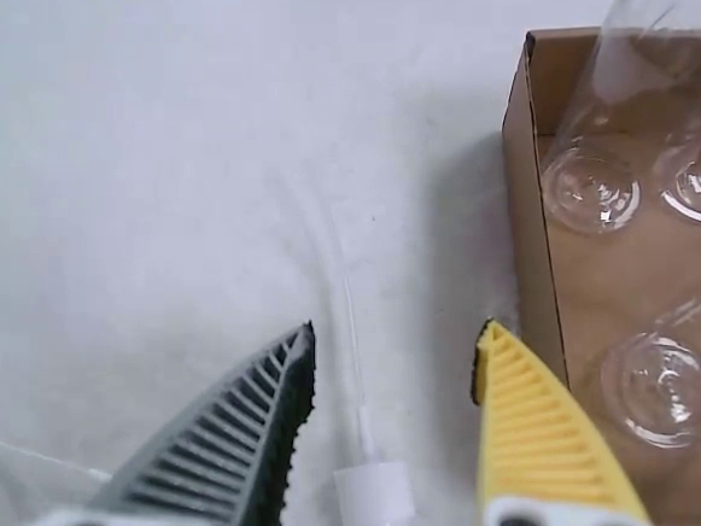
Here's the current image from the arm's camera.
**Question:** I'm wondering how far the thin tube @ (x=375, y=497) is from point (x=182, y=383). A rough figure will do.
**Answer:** 84 mm

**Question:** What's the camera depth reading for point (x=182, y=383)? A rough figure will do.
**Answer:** 200 mm

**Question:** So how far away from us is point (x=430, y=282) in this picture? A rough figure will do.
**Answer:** 209 mm

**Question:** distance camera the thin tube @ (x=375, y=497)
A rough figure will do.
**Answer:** 157 mm

